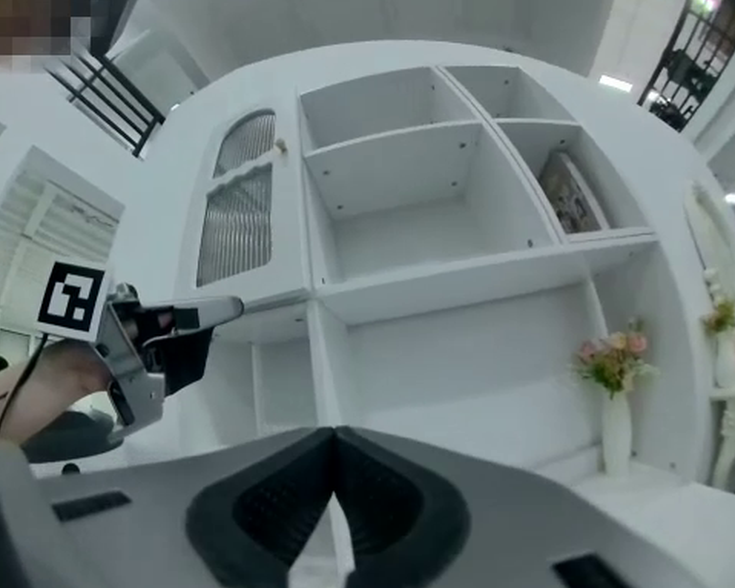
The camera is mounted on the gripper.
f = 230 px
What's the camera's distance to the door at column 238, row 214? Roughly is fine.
roughly 0.40 m
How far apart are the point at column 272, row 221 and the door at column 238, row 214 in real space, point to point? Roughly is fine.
roughly 0.10 m
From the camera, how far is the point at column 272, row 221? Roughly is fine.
roughly 0.37 m
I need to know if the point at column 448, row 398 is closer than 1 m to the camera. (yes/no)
yes
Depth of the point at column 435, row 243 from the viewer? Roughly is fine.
roughly 0.62 m
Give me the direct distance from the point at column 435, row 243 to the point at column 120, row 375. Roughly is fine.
roughly 0.66 m
